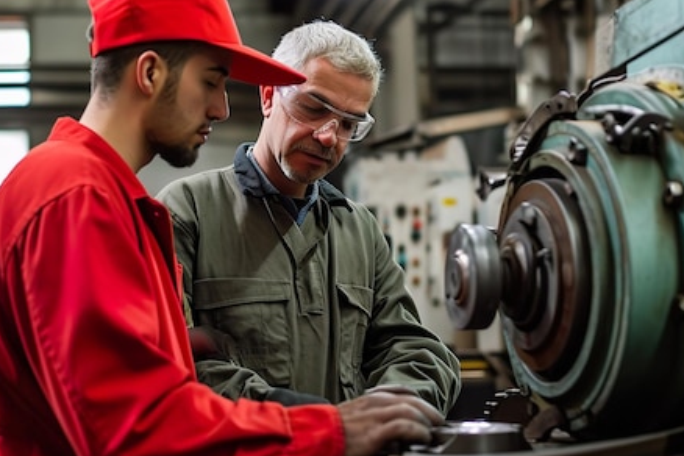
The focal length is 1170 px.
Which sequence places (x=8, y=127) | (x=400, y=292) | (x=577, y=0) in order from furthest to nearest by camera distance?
(x=8, y=127) > (x=577, y=0) > (x=400, y=292)

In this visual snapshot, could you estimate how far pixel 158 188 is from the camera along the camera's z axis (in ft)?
26.7

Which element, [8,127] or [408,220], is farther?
[8,127]

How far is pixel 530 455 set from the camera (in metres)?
1.06

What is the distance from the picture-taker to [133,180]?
4.42 feet

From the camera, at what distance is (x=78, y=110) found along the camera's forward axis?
8.11 meters

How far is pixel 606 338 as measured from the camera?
3.80 ft

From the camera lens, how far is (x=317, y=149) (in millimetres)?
1813

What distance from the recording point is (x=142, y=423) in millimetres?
1115

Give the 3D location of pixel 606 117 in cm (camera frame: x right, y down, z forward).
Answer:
(27, -11, 119)

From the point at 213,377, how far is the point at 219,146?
7047mm

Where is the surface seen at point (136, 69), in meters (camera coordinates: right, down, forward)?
(-0.24, -0.19, 1.36)

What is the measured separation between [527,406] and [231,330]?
19.8 inches

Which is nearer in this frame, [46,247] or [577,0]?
[46,247]

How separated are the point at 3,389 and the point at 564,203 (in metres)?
0.64

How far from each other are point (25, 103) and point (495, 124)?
12.2ft

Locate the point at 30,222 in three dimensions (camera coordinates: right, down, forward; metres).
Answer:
(-0.33, -0.01, 1.21)

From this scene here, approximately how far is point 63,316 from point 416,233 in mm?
4335

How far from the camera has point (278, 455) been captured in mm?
1168

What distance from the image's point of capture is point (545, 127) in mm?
1344

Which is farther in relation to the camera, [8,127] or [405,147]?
[8,127]

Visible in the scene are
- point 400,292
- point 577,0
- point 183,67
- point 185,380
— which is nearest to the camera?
point 185,380

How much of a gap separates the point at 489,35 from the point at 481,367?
4416 mm
